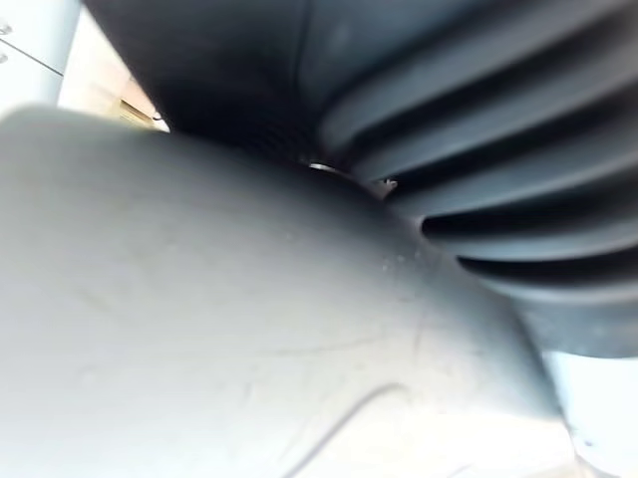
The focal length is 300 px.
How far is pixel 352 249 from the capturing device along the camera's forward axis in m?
0.079

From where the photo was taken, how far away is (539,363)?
0.093m

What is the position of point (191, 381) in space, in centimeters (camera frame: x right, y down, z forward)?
(-2.6, 2.6, 5.9)

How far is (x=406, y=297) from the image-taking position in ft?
0.269

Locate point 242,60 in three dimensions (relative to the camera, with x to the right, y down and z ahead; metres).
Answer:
(-0.014, -0.030, 0.049)

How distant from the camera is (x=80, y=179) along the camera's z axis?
6.0 centimetres

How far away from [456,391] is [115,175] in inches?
3.45

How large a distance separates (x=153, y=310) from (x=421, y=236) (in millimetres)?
64

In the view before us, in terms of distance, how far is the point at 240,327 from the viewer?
0.215 ft

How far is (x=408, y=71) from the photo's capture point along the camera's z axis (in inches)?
1.63

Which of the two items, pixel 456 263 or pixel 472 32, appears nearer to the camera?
pixel 472 32

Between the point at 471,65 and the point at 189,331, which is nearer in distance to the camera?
the point at 471,65

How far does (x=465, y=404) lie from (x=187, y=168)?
0.258ft

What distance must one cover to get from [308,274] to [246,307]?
0.017 meters

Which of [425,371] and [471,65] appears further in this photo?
[425,371]

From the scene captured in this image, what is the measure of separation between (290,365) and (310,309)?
1.4 centimetres

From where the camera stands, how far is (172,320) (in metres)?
0.062

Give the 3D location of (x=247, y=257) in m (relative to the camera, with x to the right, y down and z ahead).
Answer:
(-0.018, 0.002, 0.070)

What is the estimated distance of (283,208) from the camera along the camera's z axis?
7.1 cm

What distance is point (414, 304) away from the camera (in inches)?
3.23

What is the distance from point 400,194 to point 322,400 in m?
0.047
